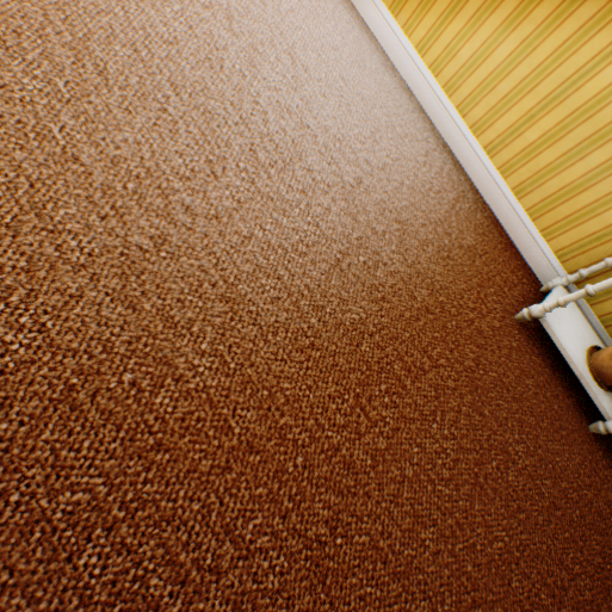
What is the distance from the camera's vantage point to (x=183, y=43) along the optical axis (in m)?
1.73

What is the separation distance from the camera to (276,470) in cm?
120

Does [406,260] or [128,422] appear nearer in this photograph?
[128,422]

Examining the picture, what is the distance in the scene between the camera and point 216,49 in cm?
182

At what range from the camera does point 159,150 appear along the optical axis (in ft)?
4.76

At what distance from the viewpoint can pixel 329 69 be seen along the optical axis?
2.24 metres

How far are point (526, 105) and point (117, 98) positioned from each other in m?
2.17

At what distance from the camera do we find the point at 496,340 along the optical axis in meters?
2.03

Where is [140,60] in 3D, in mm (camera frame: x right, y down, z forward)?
(-667, -988, 1572)

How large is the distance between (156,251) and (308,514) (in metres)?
0.99

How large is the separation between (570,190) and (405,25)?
1501 mm

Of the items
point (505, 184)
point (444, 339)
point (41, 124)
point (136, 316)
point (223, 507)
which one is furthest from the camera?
point (505, 184)

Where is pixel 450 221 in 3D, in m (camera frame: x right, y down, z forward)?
(0.86, -0.50, 2.26)

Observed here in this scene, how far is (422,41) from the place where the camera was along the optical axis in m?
2.48

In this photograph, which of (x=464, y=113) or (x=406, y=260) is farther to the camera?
(x=464, y=113)

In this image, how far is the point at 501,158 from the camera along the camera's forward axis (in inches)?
94.9

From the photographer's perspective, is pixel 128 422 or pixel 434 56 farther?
pixel 434 56

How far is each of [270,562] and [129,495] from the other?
0.44m

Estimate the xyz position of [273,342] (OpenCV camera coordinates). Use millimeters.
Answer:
(-114, 135, 1371)

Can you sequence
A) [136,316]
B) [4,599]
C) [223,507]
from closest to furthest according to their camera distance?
[4,599] → [223,507] → [136,316]

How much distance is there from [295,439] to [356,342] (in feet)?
1.56

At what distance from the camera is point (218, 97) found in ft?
5.61

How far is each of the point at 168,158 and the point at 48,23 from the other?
63 cm
